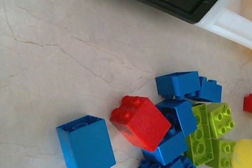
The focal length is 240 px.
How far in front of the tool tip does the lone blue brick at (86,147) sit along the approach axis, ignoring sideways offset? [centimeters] 6.7
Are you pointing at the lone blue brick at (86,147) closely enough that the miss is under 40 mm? No.
